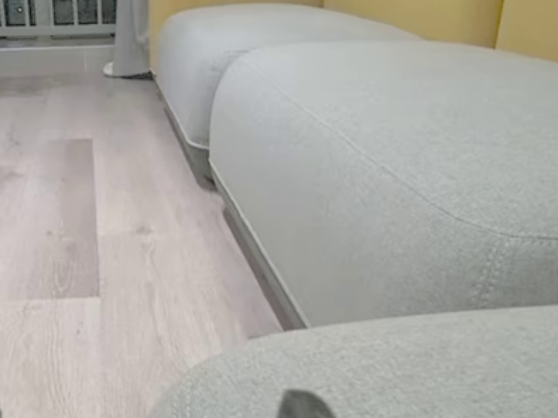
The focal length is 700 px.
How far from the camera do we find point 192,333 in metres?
1.068

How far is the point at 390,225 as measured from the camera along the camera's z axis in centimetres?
70.5

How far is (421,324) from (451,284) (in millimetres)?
212

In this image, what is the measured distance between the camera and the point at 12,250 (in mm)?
1328

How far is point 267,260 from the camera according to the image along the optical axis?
42.49 inches

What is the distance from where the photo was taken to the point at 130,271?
126.1 cm

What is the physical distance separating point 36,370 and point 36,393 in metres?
0.055

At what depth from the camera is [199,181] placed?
1.805 m

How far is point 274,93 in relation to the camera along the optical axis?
1.182m

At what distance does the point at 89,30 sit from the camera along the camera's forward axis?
11.701ft

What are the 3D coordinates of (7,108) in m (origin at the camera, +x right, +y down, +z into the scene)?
(-1.019, -0.386, 2.595)

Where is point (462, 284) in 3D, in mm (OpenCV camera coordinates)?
(145, 65, 612)

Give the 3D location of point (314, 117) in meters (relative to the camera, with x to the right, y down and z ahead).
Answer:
(0.042, -0.115, 0.981)

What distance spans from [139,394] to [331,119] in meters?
0.432

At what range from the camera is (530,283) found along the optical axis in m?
0.583

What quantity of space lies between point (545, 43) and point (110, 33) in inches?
100.03
